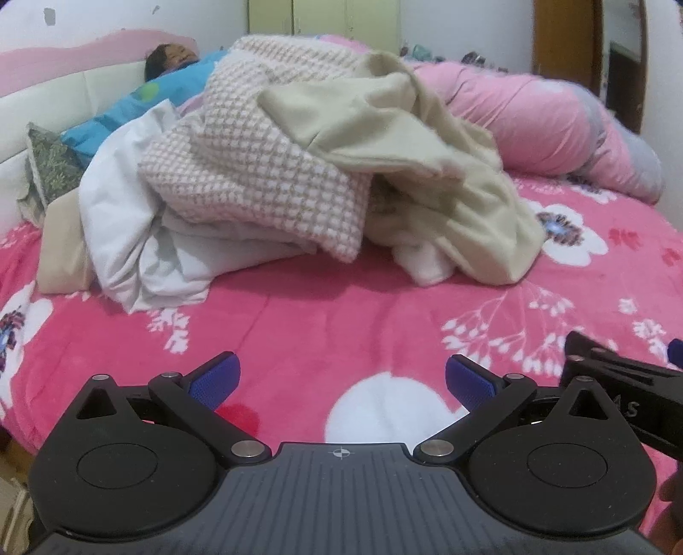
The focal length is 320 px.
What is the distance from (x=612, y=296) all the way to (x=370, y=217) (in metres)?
0.365

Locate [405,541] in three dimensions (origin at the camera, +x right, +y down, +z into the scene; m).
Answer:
(0.010, 0.042, 0.039)

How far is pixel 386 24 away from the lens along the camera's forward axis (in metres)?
1.509

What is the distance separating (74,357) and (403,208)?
1.395 ft

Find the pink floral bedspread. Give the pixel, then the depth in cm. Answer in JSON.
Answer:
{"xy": [299, 325], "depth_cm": 31.4}

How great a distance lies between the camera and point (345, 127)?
30.2 centimetres

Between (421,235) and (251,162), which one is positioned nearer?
(251,162)

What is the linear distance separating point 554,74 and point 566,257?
2.148 m

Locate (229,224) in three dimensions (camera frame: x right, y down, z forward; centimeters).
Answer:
(-13.6, -7.0, 36.6)

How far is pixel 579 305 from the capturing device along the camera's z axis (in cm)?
32.2

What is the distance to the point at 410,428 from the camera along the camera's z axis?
8.57 inches

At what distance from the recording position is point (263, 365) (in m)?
0.271

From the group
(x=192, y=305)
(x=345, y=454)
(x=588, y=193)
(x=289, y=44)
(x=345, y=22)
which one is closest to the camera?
(x=345, y=454)

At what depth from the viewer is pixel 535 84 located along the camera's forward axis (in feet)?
1.935

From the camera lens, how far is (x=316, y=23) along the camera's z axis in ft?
4.909

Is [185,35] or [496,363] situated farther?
[185,35]

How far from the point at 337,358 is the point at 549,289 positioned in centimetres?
28.4

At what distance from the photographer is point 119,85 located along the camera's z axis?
2.457ft
